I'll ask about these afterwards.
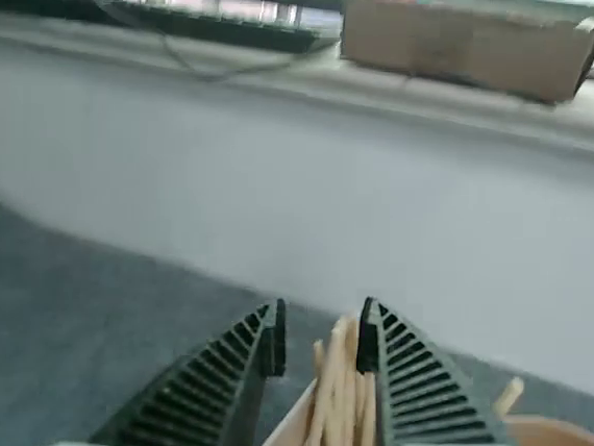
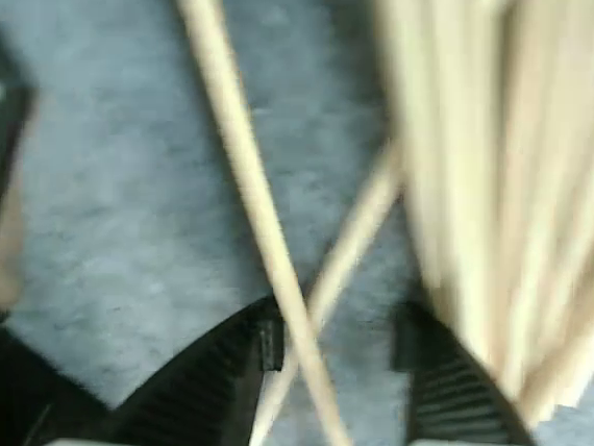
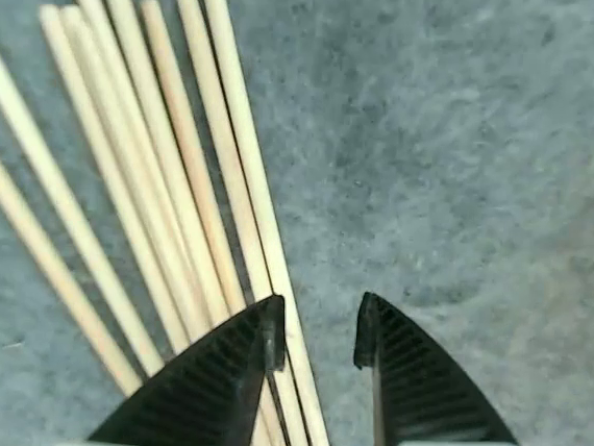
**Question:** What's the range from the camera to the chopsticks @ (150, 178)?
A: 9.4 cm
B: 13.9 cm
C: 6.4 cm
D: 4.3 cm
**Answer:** B

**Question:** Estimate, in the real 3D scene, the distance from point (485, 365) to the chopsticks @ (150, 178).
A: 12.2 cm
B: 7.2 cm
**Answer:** A

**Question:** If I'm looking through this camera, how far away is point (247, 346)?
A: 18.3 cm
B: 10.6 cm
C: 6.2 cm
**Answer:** B

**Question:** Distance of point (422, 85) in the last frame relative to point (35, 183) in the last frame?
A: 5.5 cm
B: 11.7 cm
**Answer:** B

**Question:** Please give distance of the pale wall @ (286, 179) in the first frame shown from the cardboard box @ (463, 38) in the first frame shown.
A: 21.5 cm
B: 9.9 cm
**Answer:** A

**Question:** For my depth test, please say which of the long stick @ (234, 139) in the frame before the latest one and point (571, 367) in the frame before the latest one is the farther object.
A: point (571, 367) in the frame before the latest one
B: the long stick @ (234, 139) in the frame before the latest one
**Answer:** A

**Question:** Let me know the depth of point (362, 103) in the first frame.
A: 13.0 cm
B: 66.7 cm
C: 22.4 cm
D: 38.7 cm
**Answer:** D

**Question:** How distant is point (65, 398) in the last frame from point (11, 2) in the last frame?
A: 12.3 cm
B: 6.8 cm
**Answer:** A

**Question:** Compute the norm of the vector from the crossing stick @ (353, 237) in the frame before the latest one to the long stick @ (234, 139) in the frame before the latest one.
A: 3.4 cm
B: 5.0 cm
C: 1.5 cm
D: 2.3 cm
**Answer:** A

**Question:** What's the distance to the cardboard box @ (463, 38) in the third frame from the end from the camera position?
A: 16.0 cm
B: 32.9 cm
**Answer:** B

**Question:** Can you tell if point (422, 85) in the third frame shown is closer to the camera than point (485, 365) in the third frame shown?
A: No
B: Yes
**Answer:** B

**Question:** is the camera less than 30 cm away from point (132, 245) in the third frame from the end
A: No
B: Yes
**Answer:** A

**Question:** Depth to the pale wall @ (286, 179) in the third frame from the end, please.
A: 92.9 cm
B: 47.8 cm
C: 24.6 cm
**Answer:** B

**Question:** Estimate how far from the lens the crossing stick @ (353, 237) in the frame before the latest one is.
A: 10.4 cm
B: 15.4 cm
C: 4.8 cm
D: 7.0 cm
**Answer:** A

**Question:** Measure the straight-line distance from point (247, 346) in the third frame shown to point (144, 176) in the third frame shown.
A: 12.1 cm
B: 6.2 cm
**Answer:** B

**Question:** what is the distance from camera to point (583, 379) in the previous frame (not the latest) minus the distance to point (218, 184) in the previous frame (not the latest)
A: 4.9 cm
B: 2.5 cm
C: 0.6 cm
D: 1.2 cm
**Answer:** B

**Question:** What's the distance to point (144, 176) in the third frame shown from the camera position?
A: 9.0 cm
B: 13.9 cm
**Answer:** B

